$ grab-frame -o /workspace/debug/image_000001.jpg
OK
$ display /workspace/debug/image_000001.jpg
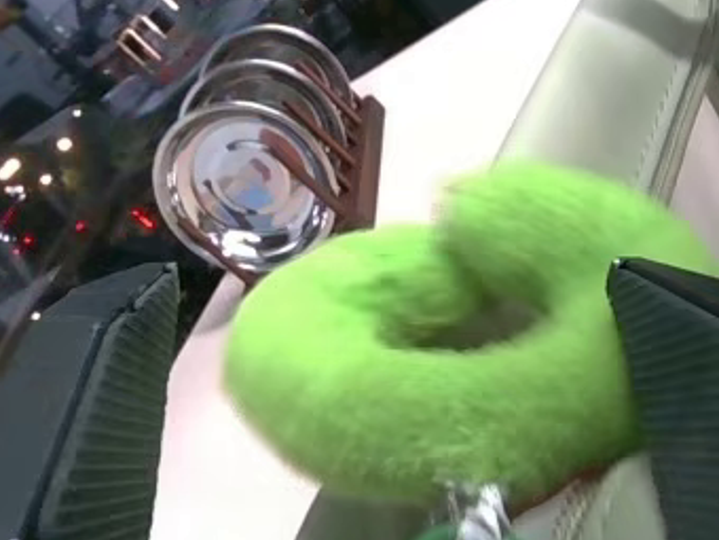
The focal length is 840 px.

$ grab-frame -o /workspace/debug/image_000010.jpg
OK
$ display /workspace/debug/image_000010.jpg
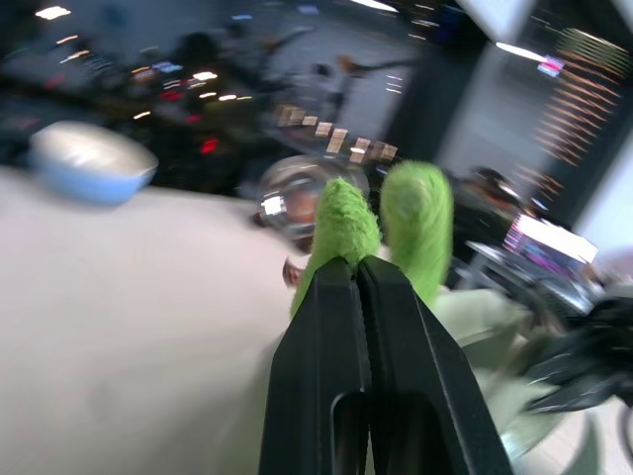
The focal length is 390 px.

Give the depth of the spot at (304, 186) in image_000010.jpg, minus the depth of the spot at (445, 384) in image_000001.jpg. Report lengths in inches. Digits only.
23.0

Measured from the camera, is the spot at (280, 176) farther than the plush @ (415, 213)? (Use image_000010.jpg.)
yes

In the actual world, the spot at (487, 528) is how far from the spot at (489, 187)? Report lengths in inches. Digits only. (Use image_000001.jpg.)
1.7

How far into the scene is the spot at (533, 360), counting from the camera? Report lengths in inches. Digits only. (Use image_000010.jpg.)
7.7

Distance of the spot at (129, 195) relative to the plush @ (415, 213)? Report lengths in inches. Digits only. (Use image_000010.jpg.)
19.8

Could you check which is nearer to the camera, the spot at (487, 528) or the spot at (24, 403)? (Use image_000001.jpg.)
spot at (24, 403)

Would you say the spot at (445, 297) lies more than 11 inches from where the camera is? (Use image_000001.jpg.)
no

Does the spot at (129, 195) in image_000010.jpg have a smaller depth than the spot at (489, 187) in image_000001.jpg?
no

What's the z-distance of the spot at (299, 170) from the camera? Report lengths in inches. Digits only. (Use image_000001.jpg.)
23.6

